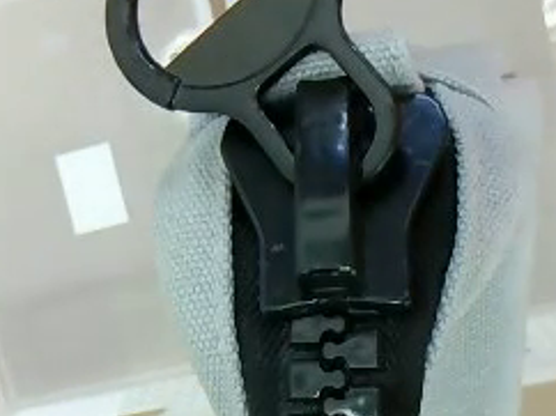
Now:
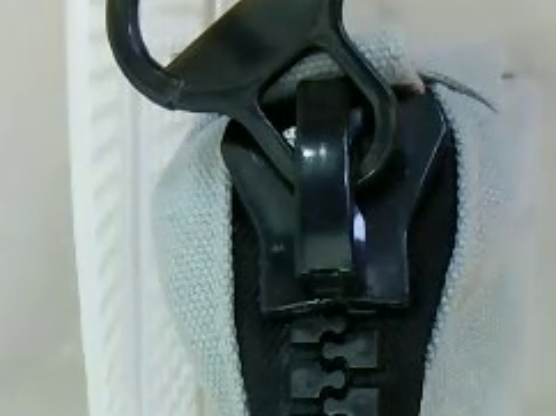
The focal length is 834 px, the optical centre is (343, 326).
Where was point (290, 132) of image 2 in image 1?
moved
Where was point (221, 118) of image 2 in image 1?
on the gripper
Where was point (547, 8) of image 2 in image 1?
out of view
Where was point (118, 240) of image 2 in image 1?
hidden
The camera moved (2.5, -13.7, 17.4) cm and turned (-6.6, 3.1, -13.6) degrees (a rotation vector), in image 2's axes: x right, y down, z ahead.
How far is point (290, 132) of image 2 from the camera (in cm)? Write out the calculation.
Same point in image 1: it moved, so can't triangulate
Depth by eye ≈ 10.9 cm
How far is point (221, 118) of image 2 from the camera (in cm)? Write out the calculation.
Same point in image 1: it moves with the camera, so can't triangulate
Depth by eye ≈ 11.5 cm
